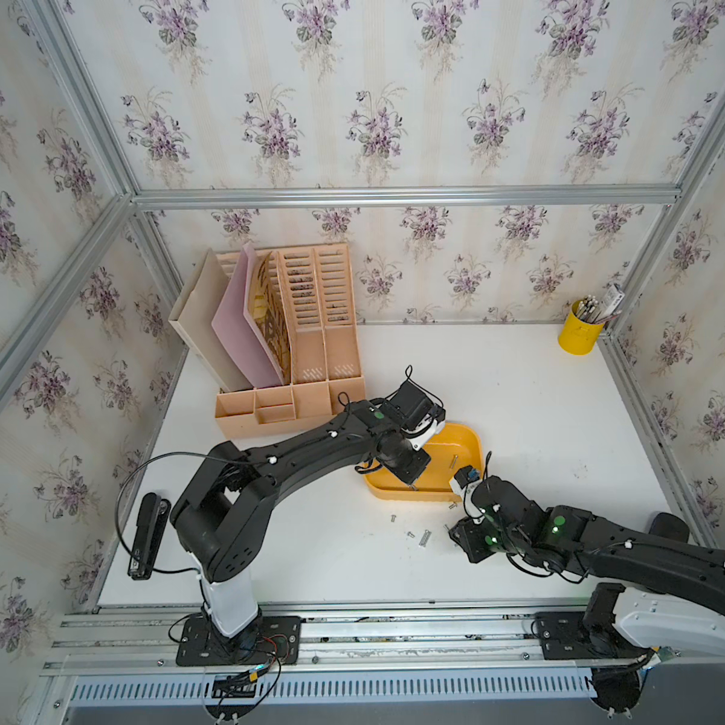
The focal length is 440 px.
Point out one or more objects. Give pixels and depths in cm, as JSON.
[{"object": "white slotted cable duct", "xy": [80, 696], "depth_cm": 70.1}, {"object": "pink folder", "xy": [246, 350], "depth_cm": 95.1}, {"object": "pens in cup", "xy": [600, 312], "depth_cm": 109.2}, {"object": "yellow pen holder cup", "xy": [578, 335], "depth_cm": 111.5}, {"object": "beige folder", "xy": [195, 313], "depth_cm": 84.8}]
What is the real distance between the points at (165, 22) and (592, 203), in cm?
90.9
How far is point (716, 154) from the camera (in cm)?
88.8
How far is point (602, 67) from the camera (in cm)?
81.1
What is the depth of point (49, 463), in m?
0.763
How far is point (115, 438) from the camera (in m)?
0.954
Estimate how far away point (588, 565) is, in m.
0.564
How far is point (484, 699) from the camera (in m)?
0.707
